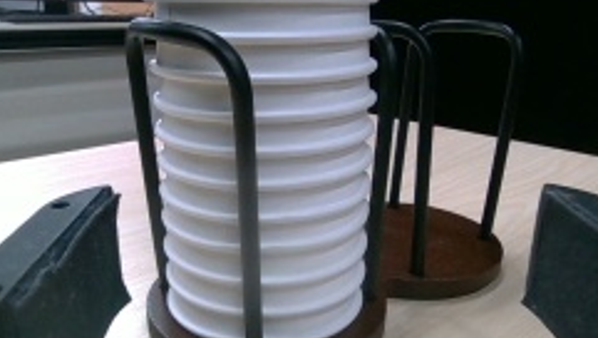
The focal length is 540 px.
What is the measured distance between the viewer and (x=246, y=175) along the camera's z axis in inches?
6.80

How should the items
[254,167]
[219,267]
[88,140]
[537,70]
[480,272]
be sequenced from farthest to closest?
[88,140] > [537,70] > [480,272] > [219,267] > [254,167]

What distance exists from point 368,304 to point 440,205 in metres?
0.180

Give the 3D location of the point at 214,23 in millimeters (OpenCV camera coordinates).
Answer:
(-27, -46, 172)

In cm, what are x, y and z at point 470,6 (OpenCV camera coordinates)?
(30.8, -29.4, 99.9)

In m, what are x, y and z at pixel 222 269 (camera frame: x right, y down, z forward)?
(-0.029, 0.038, 0.200)

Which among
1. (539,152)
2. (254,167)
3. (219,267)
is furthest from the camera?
(539,152)

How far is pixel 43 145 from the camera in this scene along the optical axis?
150.5 centimetres

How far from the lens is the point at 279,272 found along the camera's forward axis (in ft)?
0.646

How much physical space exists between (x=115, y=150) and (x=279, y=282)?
1.246ft

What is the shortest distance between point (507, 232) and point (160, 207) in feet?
0.769

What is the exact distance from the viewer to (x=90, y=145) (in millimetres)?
1603

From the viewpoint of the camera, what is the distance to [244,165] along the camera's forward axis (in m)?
0.171

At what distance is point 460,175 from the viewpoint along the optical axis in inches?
18.63

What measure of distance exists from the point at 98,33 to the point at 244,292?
3.959 feet

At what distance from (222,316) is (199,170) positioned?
0.059 m

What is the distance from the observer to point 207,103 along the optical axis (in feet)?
0.594

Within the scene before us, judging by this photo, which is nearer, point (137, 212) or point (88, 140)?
point (137, 212)

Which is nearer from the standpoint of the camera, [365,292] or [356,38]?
[356,38]

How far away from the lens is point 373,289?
0.795 ft

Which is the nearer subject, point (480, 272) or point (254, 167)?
point (254, 167)

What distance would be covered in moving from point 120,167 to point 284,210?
1.068 ft

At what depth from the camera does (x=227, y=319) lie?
0.205 metres
